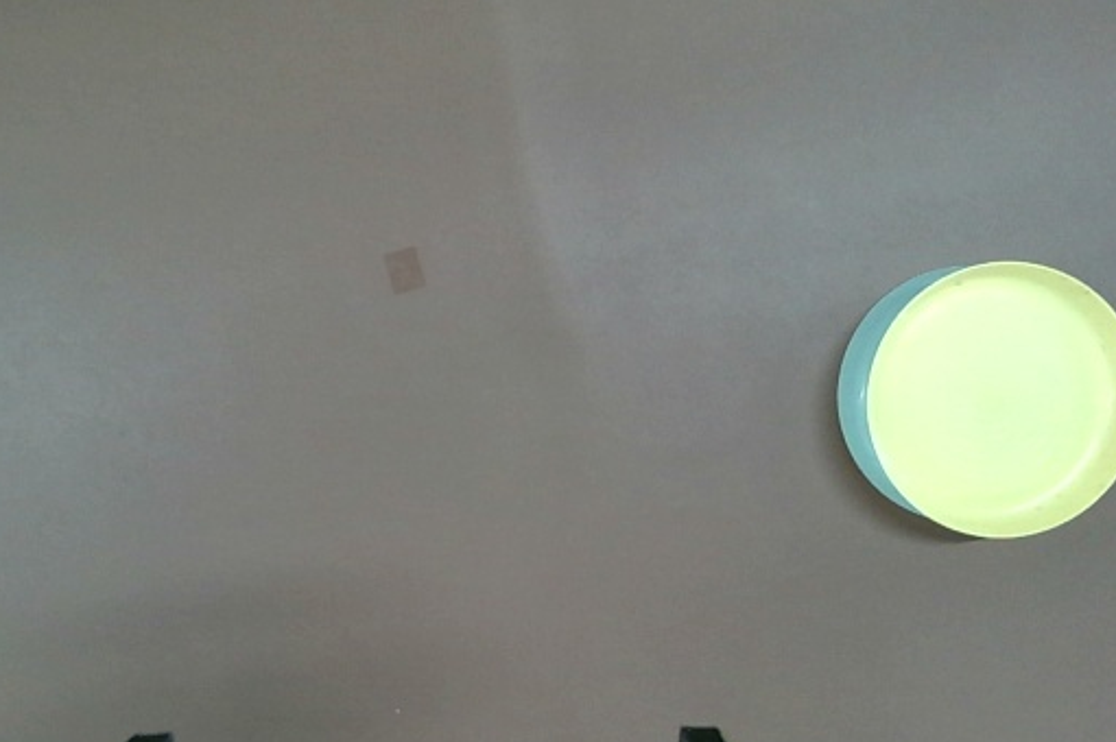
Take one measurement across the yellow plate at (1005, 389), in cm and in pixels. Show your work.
Actual span ≈ 18.4 cm
Edge pixels: (1005, 262), (1005, 535)
Apparent span = 535 - 262 = 273 px
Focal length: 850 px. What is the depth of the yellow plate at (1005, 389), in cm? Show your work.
Depth = focal length × actual span / apparent span = 850 × 18.4 / 273 = 57.3 cm
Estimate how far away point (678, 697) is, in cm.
60.7
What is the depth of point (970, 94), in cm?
58.6
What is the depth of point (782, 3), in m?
0.59
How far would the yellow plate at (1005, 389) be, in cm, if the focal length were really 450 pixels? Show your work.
Depth = focal length × actual span / apparent span = 450 × 18.4 / 273 = 30.3 cm
